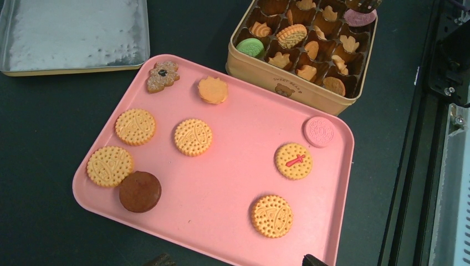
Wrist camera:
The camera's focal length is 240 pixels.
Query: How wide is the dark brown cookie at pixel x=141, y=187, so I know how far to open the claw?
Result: 43mm or so.
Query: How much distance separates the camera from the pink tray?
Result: The depth is 290mm.
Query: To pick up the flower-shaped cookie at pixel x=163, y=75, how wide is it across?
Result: Looks like 38mm.
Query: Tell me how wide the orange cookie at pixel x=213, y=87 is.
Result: It's about 38mm across.
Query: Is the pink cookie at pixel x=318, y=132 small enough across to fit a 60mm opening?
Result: Yes.
